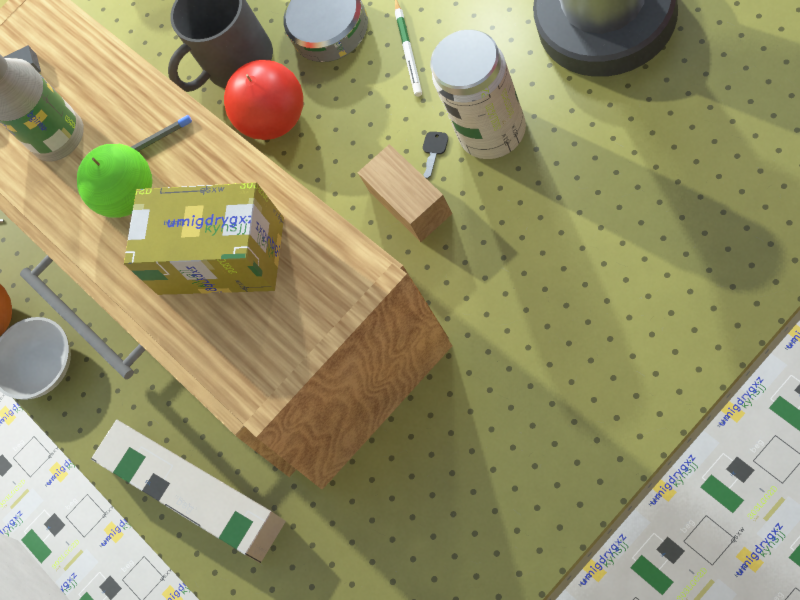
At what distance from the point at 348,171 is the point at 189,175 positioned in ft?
0.683

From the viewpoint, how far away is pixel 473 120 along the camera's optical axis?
118.5 centimetres

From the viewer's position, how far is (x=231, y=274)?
1.042 m

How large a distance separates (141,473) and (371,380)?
0.791 feet

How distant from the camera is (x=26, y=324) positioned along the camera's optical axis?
129.4cm

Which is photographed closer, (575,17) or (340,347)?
(340,347)

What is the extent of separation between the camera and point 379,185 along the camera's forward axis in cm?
123.0

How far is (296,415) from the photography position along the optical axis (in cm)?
104.9

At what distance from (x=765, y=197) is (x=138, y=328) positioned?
0.573 meters

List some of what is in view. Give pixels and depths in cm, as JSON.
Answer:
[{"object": "block", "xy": [405, 192], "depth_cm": 122.0}, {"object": "box", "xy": [205, 239], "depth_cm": 102.7}]

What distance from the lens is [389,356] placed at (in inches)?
43.66

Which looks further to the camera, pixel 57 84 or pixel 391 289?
pixel 57 84

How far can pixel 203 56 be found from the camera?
4.326 ft

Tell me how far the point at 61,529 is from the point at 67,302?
96.8 cm

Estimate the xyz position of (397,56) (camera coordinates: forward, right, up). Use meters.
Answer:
(1.333, -0.003, 0.252)

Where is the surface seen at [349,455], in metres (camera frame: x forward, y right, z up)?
(1.170, -0.046, -0.141)

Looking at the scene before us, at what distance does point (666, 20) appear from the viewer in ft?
4.027

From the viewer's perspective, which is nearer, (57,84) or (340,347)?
(340,347)
